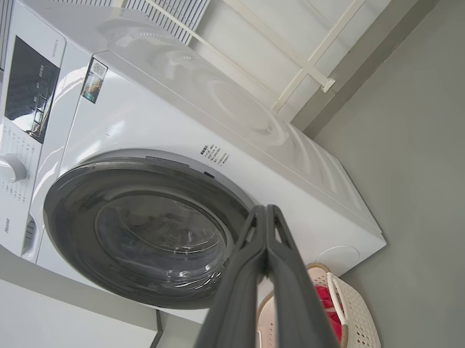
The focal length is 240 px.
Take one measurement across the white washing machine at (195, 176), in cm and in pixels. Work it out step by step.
Physical span: about 79.5 cm
Edges: (0, 109), (384, 241)
Span in pixels = sqrt((384 - 0)^2 + (241 - 109)^2) = 406 px
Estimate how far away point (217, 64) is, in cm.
127.0
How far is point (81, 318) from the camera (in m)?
1.517
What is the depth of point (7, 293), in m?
1.362
